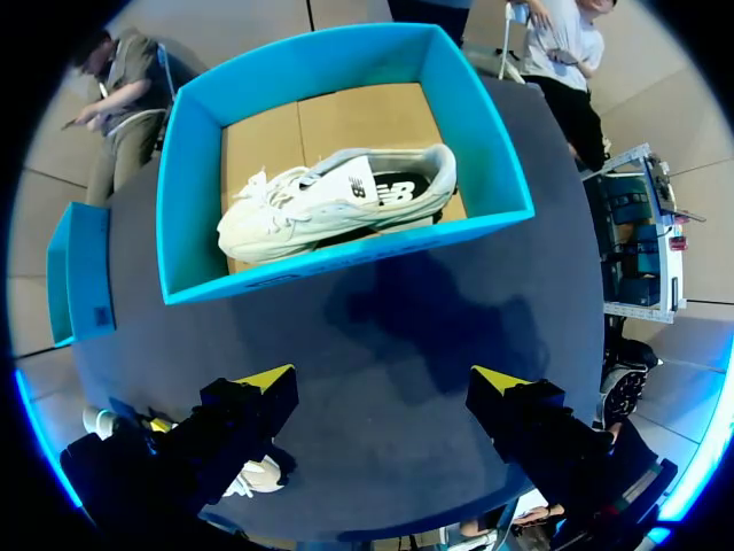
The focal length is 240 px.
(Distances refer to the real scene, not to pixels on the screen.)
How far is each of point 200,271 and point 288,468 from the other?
1.198 feet

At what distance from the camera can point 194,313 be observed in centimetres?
30.1

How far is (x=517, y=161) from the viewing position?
0.19m

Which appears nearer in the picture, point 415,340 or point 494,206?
point 494,206

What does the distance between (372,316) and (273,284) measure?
0.451 feet

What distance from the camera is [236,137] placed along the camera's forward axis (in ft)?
0.96

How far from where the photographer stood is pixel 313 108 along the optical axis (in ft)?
0.99

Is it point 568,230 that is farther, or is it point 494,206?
point 568,230

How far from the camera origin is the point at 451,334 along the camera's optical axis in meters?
0.33

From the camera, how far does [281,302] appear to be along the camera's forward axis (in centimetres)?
31.1

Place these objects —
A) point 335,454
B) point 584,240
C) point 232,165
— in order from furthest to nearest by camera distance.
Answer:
point 584,240
point 335,454
point 232,165

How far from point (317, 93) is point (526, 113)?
40.6 centimetres

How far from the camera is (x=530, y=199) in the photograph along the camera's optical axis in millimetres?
190

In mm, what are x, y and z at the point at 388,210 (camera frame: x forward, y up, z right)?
(220, 67, 5)

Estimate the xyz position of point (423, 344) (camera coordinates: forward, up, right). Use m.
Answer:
(0.327, -0.087, 0.057)

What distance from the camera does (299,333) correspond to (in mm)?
314

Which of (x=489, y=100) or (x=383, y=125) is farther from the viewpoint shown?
(x=383, y=125)

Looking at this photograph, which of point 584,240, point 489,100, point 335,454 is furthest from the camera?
point 584,240

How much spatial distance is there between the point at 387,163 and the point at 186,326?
395mm

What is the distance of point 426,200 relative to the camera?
221 mm

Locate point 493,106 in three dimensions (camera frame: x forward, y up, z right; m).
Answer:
(0.186, 0.187, 0.118)

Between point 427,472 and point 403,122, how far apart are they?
0.59m

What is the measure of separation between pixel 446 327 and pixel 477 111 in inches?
11.20
